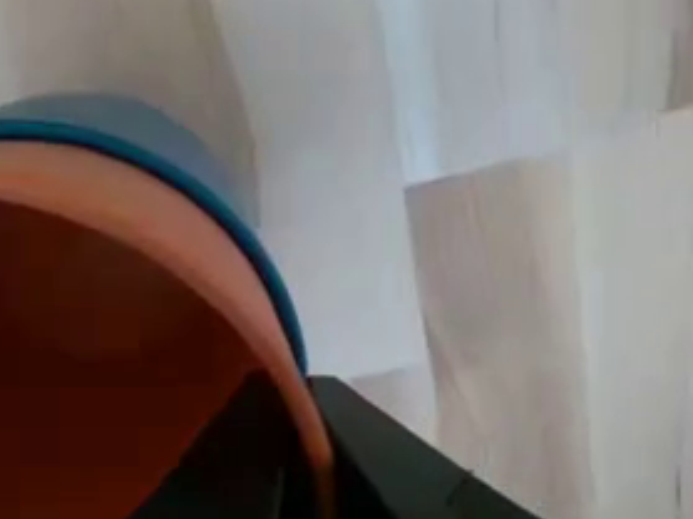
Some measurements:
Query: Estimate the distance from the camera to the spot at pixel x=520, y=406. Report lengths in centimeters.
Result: Around 25.8 cm.
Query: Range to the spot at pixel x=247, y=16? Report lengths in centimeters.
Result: Around 20.7 cm.
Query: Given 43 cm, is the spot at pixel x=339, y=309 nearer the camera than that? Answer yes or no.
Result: Yes.
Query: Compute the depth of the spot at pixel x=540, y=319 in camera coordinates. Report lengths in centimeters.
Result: Around 25.0 cm.
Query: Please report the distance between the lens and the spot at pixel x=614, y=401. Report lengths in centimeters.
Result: Around 26.4 cm.
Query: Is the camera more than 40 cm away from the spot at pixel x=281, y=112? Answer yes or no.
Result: No.
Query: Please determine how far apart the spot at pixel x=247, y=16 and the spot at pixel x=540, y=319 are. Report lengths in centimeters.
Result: Around 12.2 cm.
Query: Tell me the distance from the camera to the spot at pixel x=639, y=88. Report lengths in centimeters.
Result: Around 23.4 cm.
